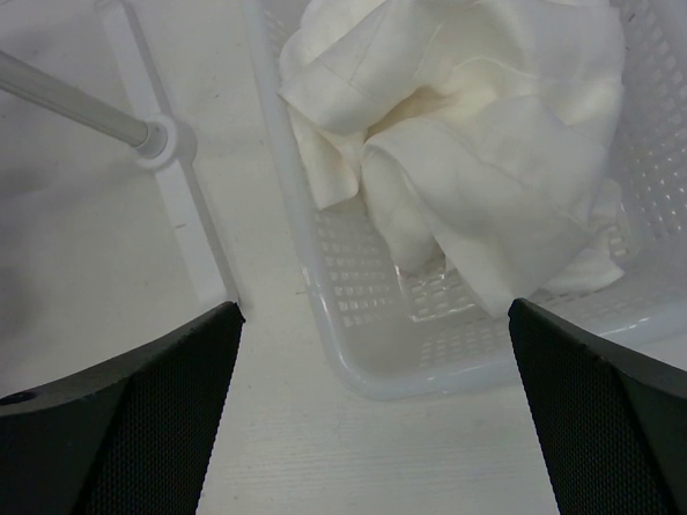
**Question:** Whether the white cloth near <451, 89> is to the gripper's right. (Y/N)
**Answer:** Y

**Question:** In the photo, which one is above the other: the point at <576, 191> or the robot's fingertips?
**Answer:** In the photo, the point at <576, 191> is above the robot's fingertips.

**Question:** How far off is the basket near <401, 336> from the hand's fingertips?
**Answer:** The gap between the jaw tips and the basket near <401, 336> is about 196mm.

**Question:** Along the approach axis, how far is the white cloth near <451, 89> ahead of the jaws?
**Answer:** The approach depth from the fingertips to the white cloth near <451, 89> is about 193mm.

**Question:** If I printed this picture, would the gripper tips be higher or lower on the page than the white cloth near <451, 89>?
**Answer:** The gripper tips are lower in the picture.

